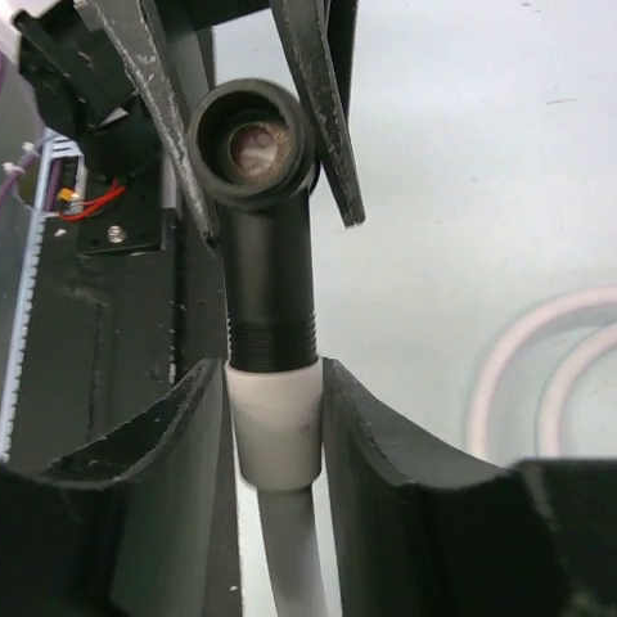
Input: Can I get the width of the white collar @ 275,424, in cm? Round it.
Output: Close to 2 centimeters.
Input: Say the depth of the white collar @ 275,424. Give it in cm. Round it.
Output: 11 centimeters or so.
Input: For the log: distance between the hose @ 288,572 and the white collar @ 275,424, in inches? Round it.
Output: Somewhere around 2 inches.
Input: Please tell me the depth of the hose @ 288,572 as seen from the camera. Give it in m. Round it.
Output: That's 0.13 meters.
